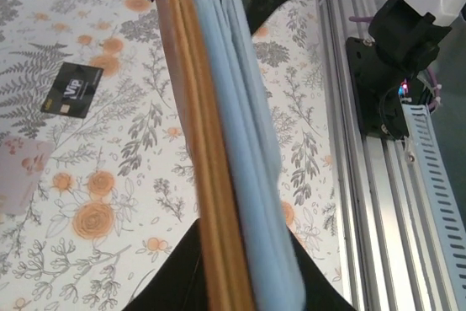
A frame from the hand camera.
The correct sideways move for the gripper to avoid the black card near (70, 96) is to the right.
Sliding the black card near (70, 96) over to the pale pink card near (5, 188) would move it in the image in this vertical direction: down.
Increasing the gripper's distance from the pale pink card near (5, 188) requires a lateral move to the right.
